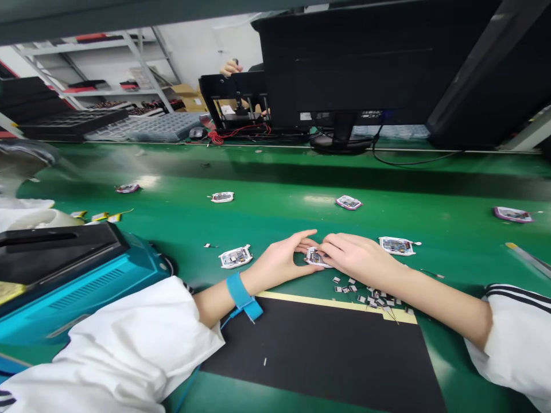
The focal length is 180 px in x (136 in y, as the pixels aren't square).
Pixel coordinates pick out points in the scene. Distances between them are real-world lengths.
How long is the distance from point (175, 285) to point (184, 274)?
0.076m

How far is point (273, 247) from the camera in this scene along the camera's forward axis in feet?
0.835

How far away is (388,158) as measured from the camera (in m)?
0.550

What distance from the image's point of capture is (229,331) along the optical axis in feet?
0.721

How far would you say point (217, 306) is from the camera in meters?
0.213

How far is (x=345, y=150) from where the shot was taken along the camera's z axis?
596mm

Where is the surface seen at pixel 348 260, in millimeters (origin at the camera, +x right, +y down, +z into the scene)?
(87, 85, 206)

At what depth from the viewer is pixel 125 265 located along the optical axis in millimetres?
224

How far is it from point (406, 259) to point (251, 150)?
59.0 centimetres

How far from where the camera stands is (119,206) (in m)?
0.446

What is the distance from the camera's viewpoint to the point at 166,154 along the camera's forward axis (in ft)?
2.418

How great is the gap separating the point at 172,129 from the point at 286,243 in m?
0.786

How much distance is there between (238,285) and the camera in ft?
0.746

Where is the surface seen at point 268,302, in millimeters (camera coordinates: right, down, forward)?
(-9, 173, 238)

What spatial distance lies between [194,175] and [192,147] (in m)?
0.151

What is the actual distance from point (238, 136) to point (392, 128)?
53.0 centimetres

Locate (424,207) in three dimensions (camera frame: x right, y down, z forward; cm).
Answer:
(31.5, 0.1, 36.4)
